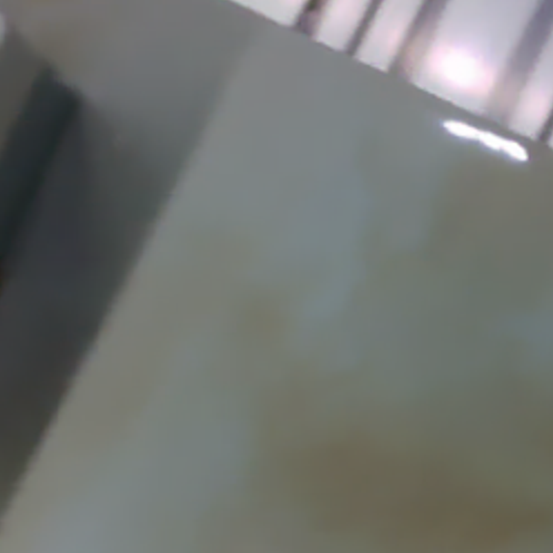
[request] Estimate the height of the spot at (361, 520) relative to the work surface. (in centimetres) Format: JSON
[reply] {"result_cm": 0.0}
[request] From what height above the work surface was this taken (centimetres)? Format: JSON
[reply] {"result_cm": 36.6}
